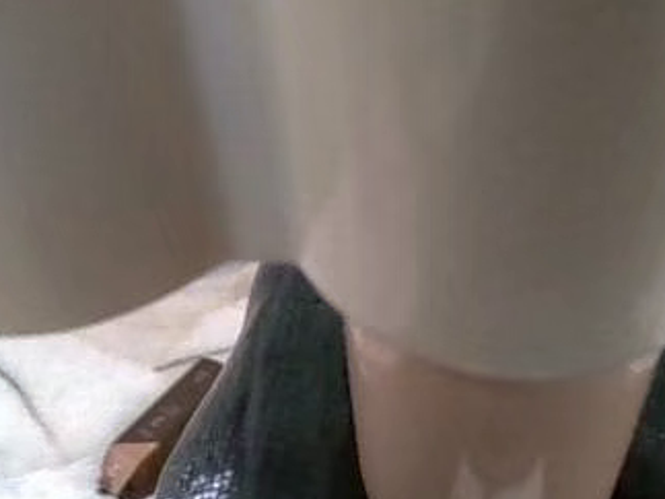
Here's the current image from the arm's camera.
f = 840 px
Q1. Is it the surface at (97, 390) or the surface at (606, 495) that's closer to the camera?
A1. The surface at (606, 495)

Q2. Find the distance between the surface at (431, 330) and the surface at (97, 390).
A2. 103.0 cm

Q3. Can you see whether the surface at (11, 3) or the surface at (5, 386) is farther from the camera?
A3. The surface at (5, 386)

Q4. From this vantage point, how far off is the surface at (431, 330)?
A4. 6.2 cm

